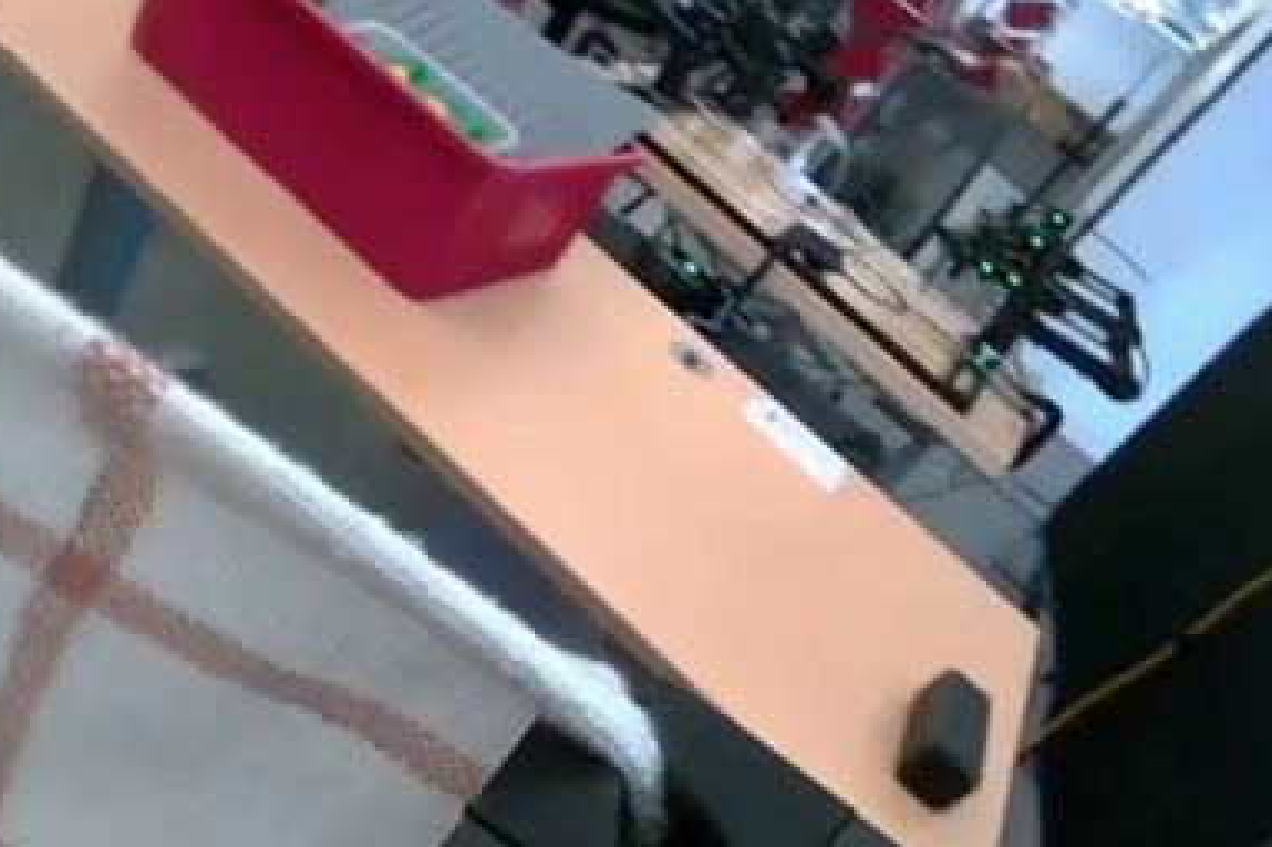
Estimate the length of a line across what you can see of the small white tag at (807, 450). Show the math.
Actual span ~ 20.0 cm
Edges: (752, 399), (842, 483)
Apparent span = sqrt((842 - 752)**2 + (483 - 399)**2) = 123 px
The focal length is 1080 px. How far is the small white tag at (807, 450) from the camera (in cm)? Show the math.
Depth = focal length * actual span / apparent span = 1080 * 20.0 / 123 = 175.6 cm
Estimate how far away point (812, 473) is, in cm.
169.9
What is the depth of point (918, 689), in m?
1.411
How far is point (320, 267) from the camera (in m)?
1.327
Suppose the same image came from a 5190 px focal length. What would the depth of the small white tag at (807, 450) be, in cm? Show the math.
Depth = focal length * actual span / apparent span = 5190 * 20.0 / 123 = 843.9 cm
